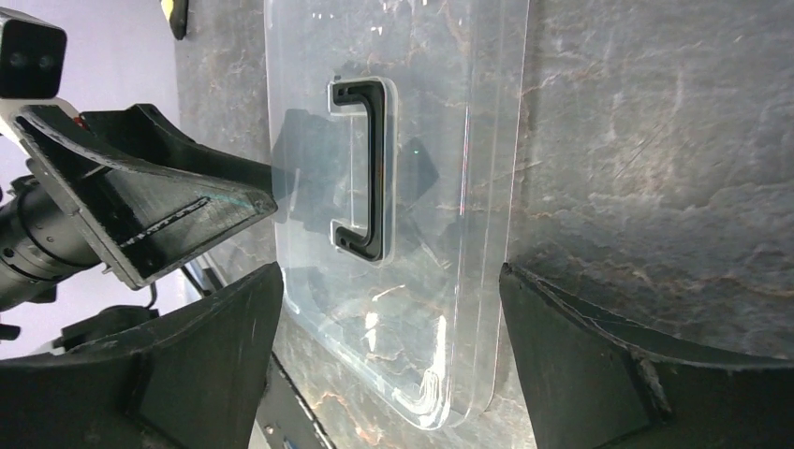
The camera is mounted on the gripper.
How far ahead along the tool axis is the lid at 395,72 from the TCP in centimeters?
9.2
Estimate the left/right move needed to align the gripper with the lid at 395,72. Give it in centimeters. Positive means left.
-0.2
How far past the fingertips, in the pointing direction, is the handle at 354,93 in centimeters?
10.0
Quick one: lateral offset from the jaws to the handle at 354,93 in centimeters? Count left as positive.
+1.9
